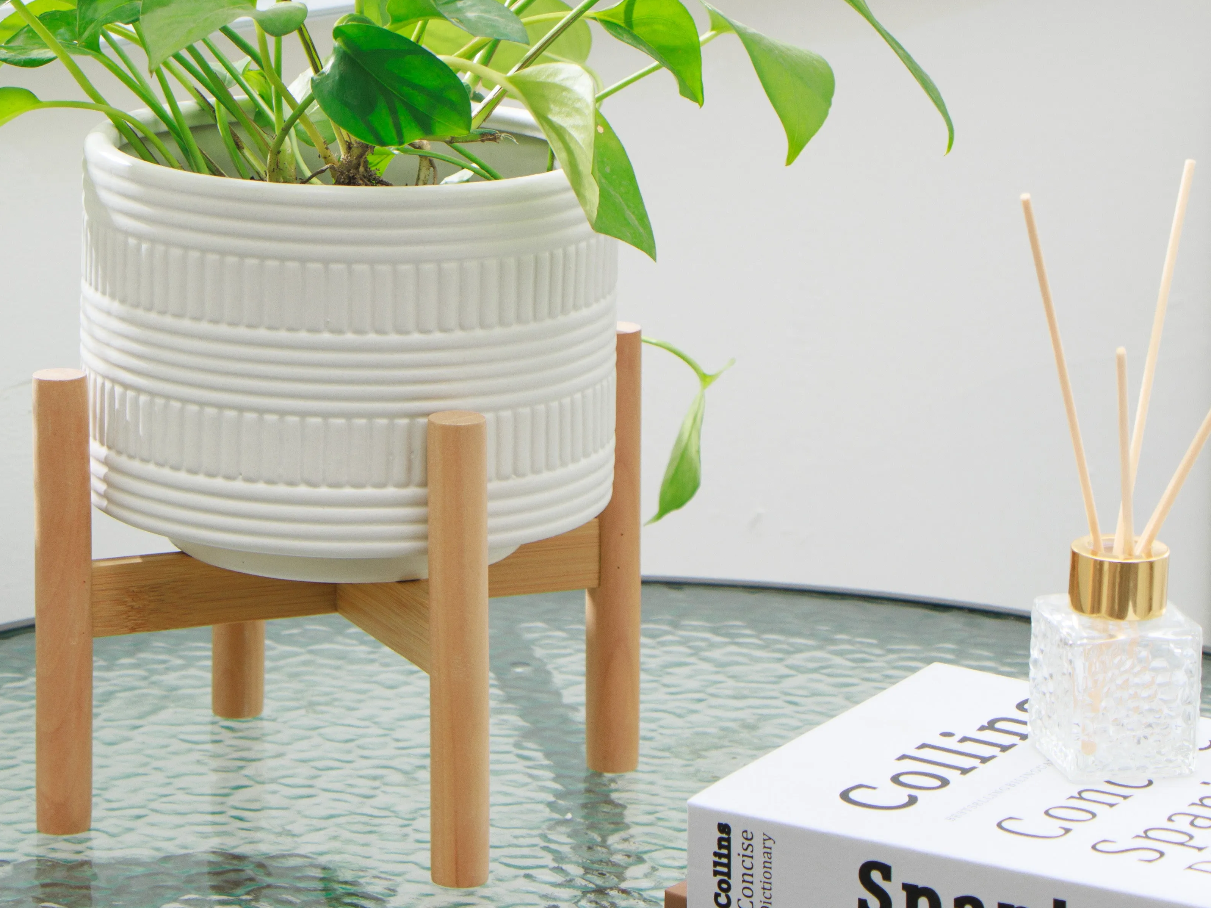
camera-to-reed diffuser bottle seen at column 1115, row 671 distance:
115.4 centimeters
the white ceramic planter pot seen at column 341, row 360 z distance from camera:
116.2 centimeters
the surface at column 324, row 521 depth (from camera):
117.1 centimeters
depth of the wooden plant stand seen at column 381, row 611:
123.3 centimeters
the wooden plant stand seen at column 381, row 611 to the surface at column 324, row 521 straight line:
7.7 centimeters
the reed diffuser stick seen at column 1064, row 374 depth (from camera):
114.6 centimeters
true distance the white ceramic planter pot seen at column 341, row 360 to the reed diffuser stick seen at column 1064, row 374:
24.8 centimeters
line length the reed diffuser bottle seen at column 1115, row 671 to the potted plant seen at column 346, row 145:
32.7 centimeters
